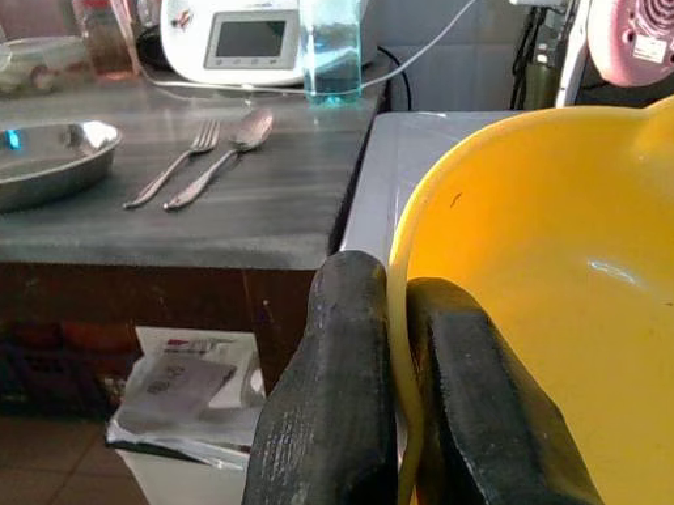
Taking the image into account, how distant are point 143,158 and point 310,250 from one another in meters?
0.241

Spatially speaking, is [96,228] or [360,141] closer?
[96,228]

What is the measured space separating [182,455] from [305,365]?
0.836m

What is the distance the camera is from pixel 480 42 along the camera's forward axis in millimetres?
895

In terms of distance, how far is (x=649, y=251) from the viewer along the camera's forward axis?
0.478 ft

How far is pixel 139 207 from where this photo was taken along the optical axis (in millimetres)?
402

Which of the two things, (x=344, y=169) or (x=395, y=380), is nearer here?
(x=395, y=380)

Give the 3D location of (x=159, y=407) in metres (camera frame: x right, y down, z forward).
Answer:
(-0.282, 0.246, 0.854)

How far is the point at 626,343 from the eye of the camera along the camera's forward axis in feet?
0.467

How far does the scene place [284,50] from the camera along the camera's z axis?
67.8 cm

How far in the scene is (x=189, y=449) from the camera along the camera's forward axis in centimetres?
80.7

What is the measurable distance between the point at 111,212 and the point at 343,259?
35.1 cm

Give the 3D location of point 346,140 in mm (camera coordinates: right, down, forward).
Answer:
(9, -108, 512)

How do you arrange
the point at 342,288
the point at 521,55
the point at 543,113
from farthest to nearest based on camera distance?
1. the point at 521,55
2. the point at 543,113
3. the point at 342,288

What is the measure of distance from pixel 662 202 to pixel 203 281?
0.943 ft

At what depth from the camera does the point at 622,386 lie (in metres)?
0.138

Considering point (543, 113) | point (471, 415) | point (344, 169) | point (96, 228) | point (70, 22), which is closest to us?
point (471, 415)

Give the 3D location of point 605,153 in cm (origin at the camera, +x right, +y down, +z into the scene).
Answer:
(6.8, -2.5, 13.2)

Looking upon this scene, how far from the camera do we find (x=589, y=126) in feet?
0.405

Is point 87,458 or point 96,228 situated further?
point 87,458

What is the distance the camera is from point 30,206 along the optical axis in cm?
40.8

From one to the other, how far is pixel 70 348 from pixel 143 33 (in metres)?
0.654

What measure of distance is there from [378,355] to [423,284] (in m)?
0.023
